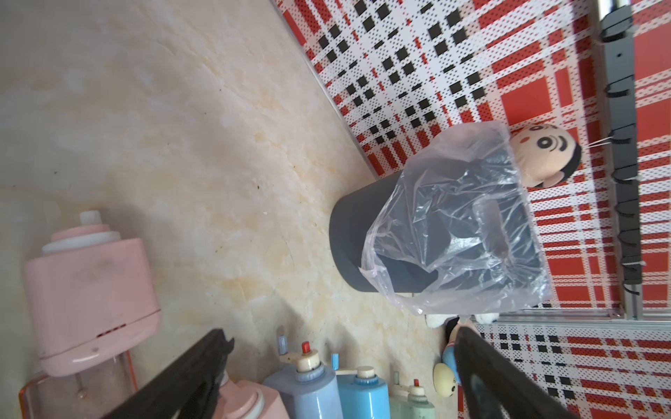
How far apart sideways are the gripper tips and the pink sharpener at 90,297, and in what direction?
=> 14.7cm left
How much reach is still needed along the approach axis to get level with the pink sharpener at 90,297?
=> 4.0cm
